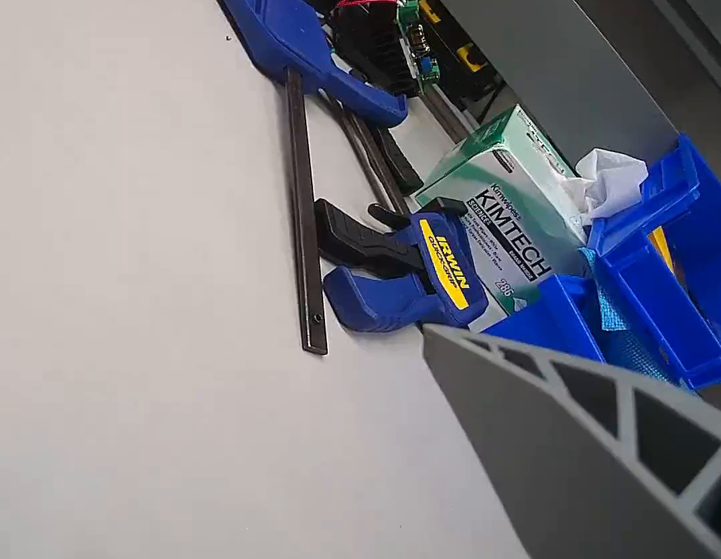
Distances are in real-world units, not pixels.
<question>distance the point at 389,443 and the point at 573,420</question>
<answer>0.244 m</answer>
<question>Which is farther away in this picture, the point at 654,52 or the point at 389,443?</question>
<answer>the point at 654,52</answer>
<question>Tell me the distance from the camera to the point at 168,218.</question>
<answer>0.273 m</answer>
<question>What's the as-the-crow-flies distance from the point at 334,137 to the point at 28,55?</question>
<answer>0.221 m</answer>
<question>Camera distance of the point at 587,157?</question>
<answer>0.509 m</answer>
